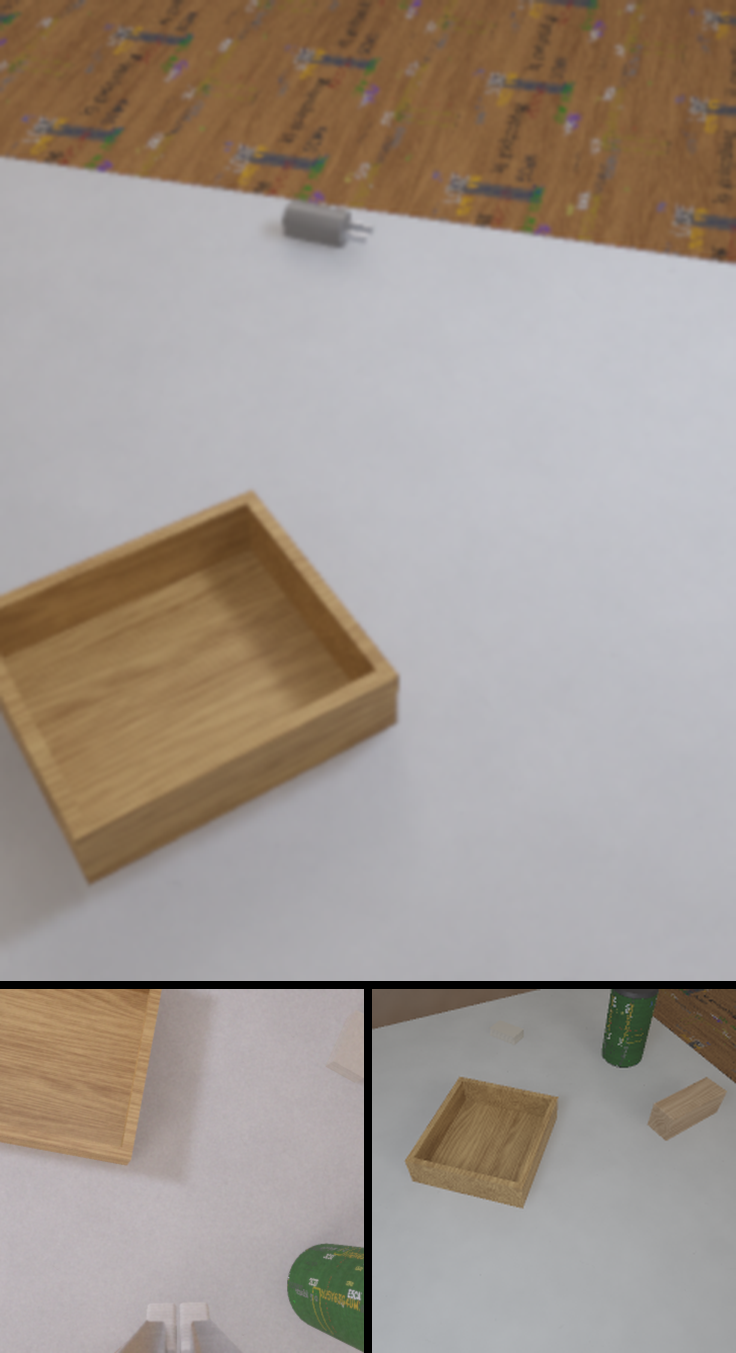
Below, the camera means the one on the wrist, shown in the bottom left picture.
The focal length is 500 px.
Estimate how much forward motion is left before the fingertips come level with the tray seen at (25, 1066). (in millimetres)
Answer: about 239mm
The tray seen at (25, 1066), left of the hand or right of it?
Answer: left
